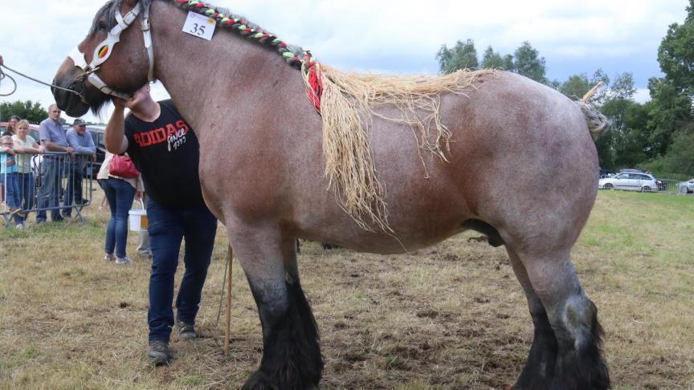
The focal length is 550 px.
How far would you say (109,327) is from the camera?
480 cm

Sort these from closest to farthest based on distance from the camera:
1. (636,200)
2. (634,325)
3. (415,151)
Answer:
(415,151)
(634,325)
(636,200)

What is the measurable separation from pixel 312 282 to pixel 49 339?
113 inches

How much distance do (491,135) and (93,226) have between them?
9.02 m

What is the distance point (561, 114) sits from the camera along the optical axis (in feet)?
9.15

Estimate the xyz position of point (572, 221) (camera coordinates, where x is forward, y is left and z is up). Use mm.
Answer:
(2760, -1131, -131)

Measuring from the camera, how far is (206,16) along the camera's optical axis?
331 centimetres

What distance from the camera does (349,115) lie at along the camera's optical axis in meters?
2.86

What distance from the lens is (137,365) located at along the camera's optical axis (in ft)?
12.9

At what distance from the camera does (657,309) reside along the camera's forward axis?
5656 millimetres

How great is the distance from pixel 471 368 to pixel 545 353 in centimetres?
84

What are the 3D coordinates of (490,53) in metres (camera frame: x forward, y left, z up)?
(40.50, -10.56, 10.44)

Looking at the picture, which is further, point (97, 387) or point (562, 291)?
point (97, 387)

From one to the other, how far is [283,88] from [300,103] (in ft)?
0.53

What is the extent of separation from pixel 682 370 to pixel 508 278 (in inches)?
112

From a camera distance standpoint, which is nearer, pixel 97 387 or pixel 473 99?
pixel 473 99

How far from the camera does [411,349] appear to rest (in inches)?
175

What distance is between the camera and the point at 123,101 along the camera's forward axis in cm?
363

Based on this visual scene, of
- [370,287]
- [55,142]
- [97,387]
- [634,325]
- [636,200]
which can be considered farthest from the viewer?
[636,200]

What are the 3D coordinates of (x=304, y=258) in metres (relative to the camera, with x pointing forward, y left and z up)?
(7.82, 0.60, -0.91)

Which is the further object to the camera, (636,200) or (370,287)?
(636,200)

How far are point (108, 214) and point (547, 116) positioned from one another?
1074cm

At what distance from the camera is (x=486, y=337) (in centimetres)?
475
